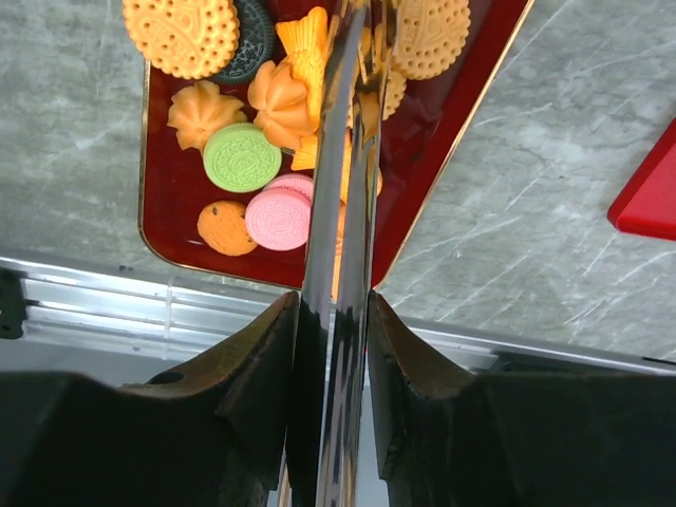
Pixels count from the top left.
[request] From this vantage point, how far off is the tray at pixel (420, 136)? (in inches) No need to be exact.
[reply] Depth: 10 in.
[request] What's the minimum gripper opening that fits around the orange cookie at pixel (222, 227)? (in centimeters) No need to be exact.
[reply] My estimate is 3 cm.
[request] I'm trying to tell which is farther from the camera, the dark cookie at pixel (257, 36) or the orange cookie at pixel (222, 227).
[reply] I'd go with the orange cookie.
